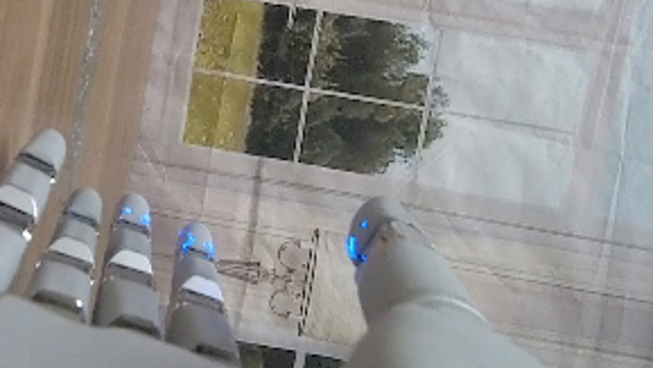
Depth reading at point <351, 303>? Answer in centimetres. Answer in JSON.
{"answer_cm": 57.7}

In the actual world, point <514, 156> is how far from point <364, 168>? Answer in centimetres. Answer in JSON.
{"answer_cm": 15.8}

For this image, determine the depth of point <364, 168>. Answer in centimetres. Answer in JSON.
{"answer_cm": 58.1}

